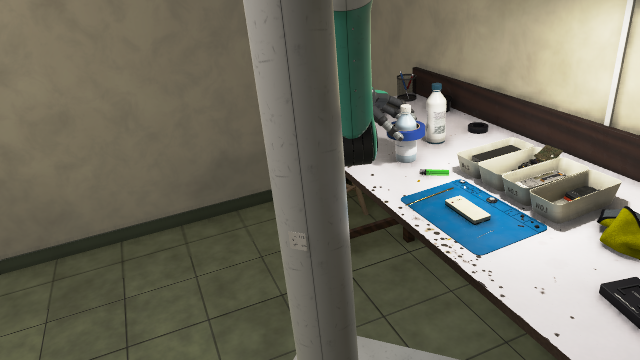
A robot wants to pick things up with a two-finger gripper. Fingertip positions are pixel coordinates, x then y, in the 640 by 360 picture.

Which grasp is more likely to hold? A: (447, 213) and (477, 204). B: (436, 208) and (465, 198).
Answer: A

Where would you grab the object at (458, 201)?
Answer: [[453, 217], [480, 206]]

